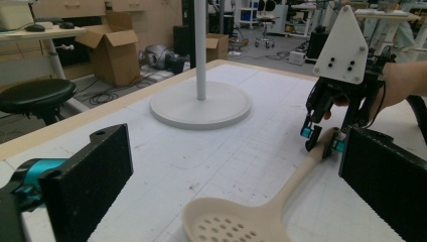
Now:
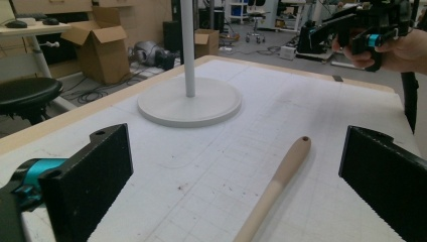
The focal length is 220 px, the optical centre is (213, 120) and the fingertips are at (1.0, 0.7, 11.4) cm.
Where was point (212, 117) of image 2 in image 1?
[223, 120]
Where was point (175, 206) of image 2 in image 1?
[187, 204]
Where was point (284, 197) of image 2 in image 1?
[294, 199]
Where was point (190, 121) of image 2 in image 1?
[201, 123]
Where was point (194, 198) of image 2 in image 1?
[205, 197]
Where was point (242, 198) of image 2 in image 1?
[251, 199]
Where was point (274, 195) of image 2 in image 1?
[284, 197]
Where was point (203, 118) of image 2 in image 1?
[214, 121]
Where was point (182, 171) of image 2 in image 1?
[193, 172]
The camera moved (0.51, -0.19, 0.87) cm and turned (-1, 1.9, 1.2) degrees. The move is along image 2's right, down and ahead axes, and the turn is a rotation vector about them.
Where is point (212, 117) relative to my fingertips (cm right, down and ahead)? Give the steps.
Match in image 1: (223, 120)
Lens distortion: small
Corrected for the turn = (223, 120) rotated by (1, -1.9, -1.2) degrees = (216, 116)
Disparity in x = 216 − 212 = 4 px, too small to triangulate
Estimated depth ≈ 37.5 cm
Right of the camera = (x − centre x) × depth ÷ focal length = (212 − 213) × 37.5 ÷ 220 = -0.2 cm
Down from the camera = (y − centre y) × depth ÷ focal length = (117 − 120) × 37.5 ÷ 220 = -0.5 cm
From the fingertips = (right, down, depth) − fingertips = (-0.2, -0.5, 37.5) − (1.0, 0.7, 11.4) = (-1.2, -1.2, 26.1) cm
Would the fingertips close on that exact spot? no
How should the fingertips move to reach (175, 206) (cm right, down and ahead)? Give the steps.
Match in image 1: (187, 204)
Lens distortion: small
Corrected for the turn = (187, 204) rotated by (1, -1.9, -1.2) degrees = (181, 201)
Disparity in x = 181 − 175 = 6 px, too small to triangulate
Estimated depth ≈ 23.6 cm
Right of the camera = (x − centre x) × depth ÷ focal length = (175 − 213) × 23.6 ÷ 220 = -4.1 cm
Down from the camera = (y − centre y) × depth ÷ focal length = (206 − 120) × 23.6 ÷ 220 = 9.2 cm
From the fingertips = (right, down, depth) − fingertips = (-4.1, 9.2, 23.6) − (1.0, 0.7, 11.4) = (-5.1, 8.5, 12.2) cm
Would the fingertips close on that exact spot? no
